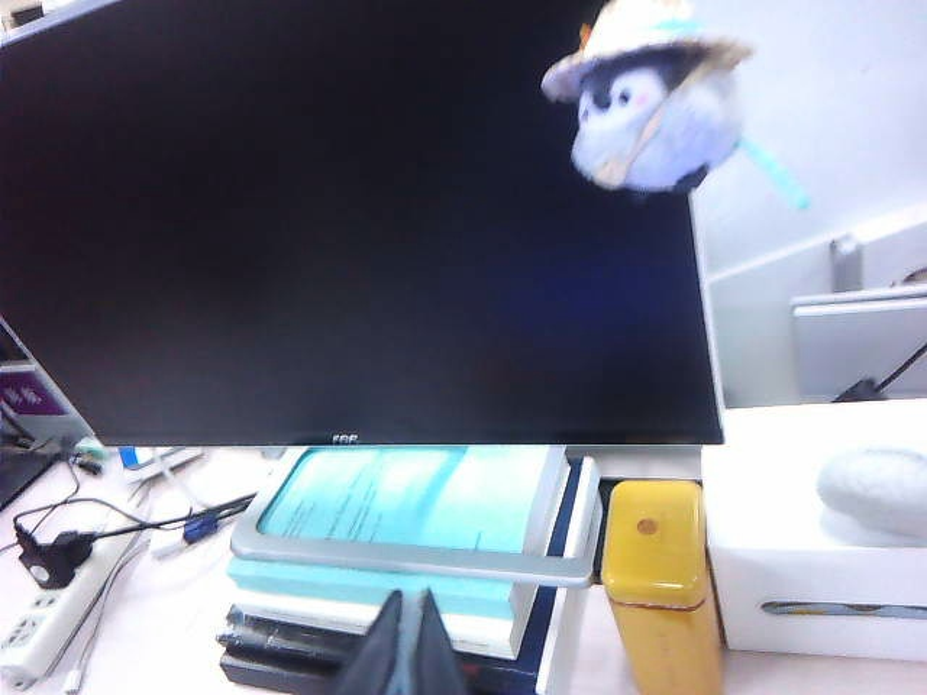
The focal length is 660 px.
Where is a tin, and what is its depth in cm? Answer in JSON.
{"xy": [659, 578], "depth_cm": 38.9}
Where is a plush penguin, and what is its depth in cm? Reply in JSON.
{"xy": [653, 103], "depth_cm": 22.6}
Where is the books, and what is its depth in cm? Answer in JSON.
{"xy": [420, 500], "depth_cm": 54.7}
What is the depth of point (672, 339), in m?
0.353
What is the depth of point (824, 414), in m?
0.460
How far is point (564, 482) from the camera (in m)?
0.578
